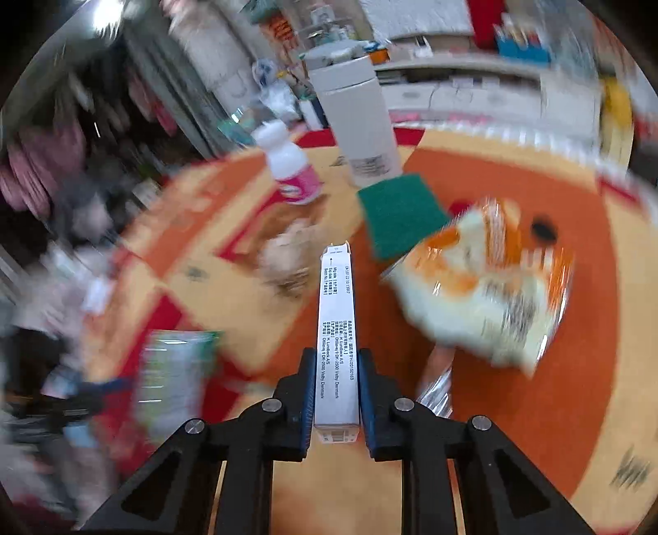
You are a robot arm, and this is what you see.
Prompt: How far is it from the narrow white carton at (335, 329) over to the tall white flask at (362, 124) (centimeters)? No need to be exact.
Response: 20 centimetres

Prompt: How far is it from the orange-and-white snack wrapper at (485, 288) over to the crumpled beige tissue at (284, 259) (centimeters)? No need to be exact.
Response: 15 centimetres

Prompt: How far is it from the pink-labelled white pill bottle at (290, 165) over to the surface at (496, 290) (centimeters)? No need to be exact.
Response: 25 centimetres

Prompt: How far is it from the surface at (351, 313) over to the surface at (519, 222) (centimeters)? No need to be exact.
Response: 18 centimetres

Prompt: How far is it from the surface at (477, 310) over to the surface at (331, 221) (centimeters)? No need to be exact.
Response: 20 centimetres

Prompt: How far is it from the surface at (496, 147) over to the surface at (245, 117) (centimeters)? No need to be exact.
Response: 232 centimetres

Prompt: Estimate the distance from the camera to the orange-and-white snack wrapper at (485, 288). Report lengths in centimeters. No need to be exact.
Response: 11 centimetres

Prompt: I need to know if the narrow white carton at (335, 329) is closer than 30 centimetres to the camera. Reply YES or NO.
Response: YES

